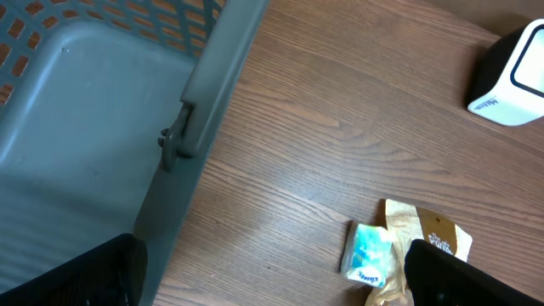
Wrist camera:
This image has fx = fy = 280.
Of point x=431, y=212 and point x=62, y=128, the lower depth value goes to point x=62, y=128.
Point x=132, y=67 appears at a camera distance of thirty-five centimetres.
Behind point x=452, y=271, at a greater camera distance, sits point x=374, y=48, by thirty-six centimetres.
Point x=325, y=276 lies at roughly thirty-seven centimetres from the camera.
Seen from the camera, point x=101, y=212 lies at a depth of thirty-two centimetres.
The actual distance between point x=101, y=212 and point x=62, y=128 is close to eleven centimetres.
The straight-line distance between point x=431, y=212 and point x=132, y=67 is forty-five centimetres.
